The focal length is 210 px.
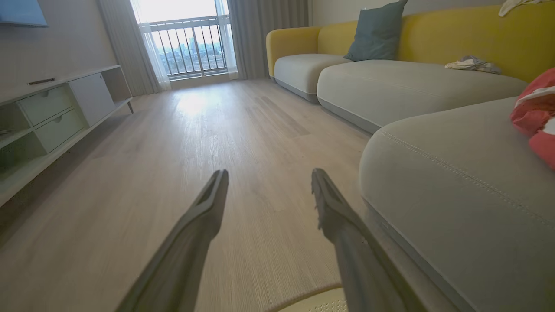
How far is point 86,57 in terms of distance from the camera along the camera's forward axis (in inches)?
84.24

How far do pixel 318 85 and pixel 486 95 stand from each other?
3.475 ft

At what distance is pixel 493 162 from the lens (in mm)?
369

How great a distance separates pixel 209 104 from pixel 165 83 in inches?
53.50

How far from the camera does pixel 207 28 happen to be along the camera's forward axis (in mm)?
3233

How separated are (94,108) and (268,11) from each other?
2741 mm

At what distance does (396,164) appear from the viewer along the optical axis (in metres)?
0.520

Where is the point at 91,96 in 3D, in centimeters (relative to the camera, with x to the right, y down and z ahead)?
(-130.5, -38.3, 147.1)

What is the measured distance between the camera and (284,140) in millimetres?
1344

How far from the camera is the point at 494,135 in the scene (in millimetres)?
428

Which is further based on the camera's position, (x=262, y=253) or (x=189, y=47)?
(x=189, y=47)

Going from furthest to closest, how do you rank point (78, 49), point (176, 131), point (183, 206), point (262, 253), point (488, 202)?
point (78, 49)
point (176, 131)
point (183, 206)
point (262, 253)
point (488, 202)

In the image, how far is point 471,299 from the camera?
0.372 metres

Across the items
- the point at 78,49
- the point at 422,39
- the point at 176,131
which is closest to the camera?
the point at 422,39

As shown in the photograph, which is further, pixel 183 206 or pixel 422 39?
pixel 422 39

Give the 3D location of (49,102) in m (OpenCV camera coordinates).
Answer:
(-1.227, -0.262, 1.099)

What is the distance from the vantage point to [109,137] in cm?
171.7

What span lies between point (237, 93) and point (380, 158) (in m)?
2.326

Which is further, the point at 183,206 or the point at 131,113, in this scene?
the point at 131,113

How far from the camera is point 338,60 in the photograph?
1.780 m

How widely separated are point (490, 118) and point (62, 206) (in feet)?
5.410

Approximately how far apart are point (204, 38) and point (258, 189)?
3.183 meters

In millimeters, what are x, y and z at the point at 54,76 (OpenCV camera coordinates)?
(-1775, -599, 1628)
